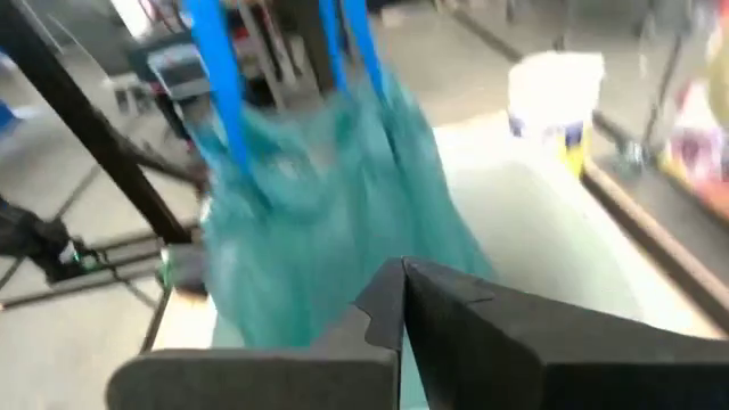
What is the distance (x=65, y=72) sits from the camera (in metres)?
0.50

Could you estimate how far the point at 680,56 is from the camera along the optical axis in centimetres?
130.8

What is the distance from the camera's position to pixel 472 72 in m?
2.79

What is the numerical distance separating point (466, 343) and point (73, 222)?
10.407 ft

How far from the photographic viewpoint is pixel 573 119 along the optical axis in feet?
1.53

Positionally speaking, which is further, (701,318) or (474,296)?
(701,318)

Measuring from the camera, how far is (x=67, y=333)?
174.9 centimetres

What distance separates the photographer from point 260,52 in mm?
2369

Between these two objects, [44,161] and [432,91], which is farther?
[44,161]

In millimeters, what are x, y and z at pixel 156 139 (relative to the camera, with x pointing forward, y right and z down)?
(2989, -1707, -553)

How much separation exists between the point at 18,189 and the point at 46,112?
182.5 cm

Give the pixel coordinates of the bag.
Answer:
(330,195)

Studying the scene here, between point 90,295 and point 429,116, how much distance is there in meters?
2.21

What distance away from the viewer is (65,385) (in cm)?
152.4

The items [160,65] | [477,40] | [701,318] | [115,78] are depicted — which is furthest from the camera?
[477,40]

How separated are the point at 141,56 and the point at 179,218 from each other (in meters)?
1.99

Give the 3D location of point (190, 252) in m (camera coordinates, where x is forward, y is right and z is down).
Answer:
(0.619, -0.295, 0.076)

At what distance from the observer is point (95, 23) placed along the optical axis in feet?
8.26
